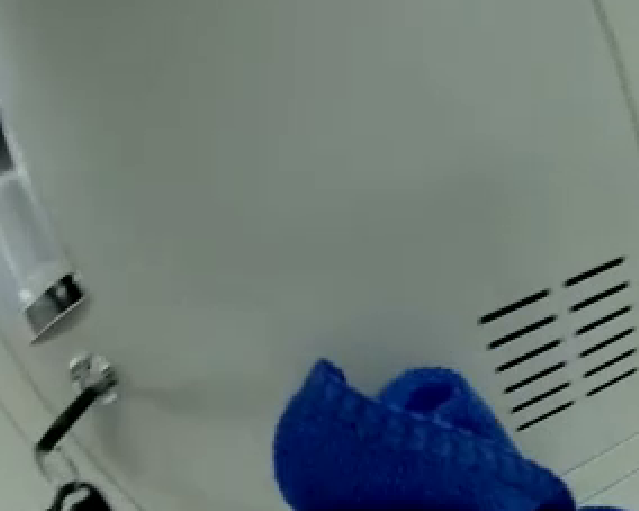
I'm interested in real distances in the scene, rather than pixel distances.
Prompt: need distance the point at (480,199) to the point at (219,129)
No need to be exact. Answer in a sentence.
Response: Taking depth into account, the point at (480,199) and the point at (219,129) are 3 inches apart.

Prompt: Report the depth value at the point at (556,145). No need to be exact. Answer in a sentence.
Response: In camera coordinates, the point at (556,145) has a depth of 4 inches.

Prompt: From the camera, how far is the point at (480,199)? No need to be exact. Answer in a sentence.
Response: In camera coordinates, the point at (480,199) has a depth of 4 inches.

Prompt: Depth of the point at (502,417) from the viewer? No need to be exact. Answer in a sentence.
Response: The point at (502,417) lies at roughly 4 inches from the camera.

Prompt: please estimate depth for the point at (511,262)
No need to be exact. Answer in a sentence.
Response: The scene depth at the point at (511,262) is 4 inches.

